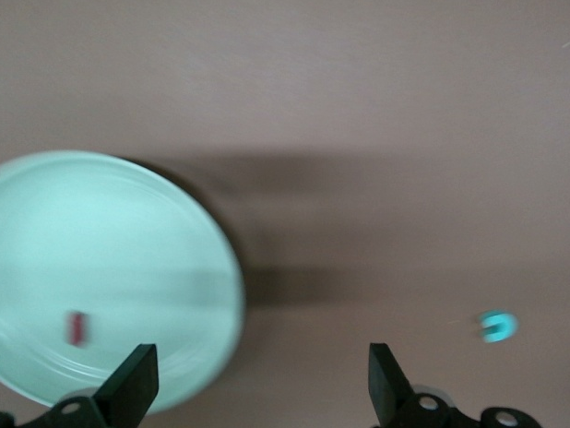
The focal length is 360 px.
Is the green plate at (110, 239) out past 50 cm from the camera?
nope

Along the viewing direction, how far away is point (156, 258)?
approximately 26.0 cm

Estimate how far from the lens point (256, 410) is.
approximately 30.1 cm

